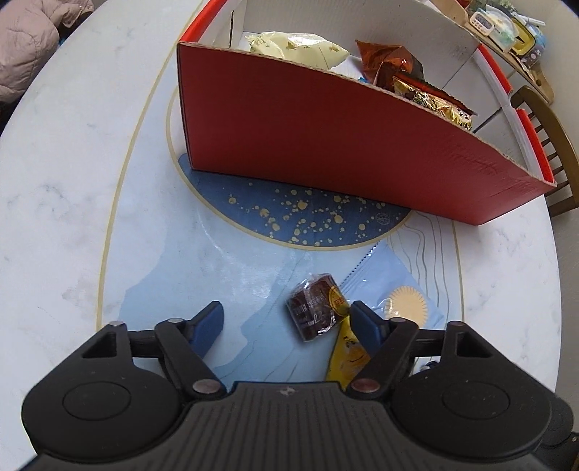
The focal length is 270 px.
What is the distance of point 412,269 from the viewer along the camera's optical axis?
201 mm

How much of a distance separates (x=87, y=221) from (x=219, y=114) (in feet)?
0.405

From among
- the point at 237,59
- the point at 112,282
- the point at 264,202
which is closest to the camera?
the point at 237,59

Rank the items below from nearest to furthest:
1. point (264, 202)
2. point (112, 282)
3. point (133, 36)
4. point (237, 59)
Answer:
point (237, 59), point (112, 282), point (264, 202), point (133, 36)

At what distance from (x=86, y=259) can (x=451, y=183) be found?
0.257m

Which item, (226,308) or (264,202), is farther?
(264,202)

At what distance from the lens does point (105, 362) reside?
60mm

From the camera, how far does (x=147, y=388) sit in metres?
0.054

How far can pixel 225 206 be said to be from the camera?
0.181 m

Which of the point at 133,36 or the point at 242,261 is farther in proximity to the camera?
the point at 133,36

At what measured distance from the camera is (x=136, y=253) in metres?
0.159

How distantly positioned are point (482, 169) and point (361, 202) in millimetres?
98

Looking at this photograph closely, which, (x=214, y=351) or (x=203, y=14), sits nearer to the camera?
(x=203, y=14)

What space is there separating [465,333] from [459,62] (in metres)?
0.340

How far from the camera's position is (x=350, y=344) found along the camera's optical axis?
0.150 meters

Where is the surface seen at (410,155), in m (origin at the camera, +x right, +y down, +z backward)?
(0.071, -0.049, -0.138)

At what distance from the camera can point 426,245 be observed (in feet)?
0.691

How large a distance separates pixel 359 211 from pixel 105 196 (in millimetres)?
192

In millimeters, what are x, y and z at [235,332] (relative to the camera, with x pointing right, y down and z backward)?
(-32, 57, -160)

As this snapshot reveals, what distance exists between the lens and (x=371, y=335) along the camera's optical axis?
109mm

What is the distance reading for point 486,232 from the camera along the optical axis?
0.237 metres

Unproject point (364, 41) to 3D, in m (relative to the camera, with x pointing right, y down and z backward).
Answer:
(0.090, -0.233, -0.243)

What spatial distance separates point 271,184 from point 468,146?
13.4 centimetres
